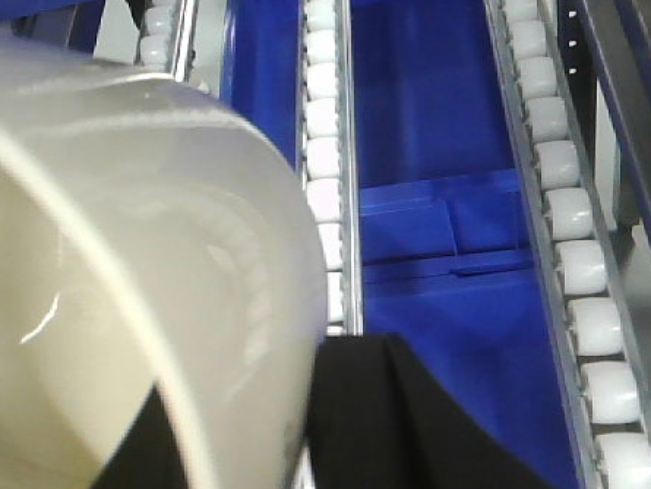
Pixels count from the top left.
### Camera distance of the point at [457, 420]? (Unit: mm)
87

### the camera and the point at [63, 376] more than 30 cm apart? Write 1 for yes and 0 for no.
0

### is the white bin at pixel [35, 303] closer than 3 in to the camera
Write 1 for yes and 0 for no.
0

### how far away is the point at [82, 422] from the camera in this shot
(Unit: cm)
16.3

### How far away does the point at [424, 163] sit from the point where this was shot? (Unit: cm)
88.0

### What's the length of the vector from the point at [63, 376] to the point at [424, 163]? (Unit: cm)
74.8

